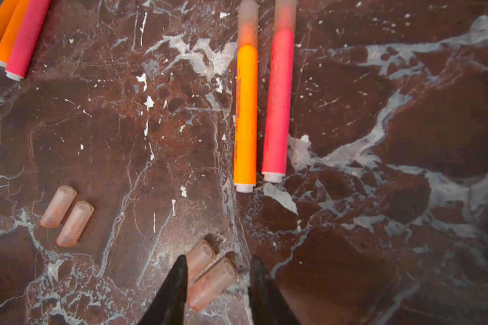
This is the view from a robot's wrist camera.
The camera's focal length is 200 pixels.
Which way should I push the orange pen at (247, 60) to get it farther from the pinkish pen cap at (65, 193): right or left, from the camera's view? right
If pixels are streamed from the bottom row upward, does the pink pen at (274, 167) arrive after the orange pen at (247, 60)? no
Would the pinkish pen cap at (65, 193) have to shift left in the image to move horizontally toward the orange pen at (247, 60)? no
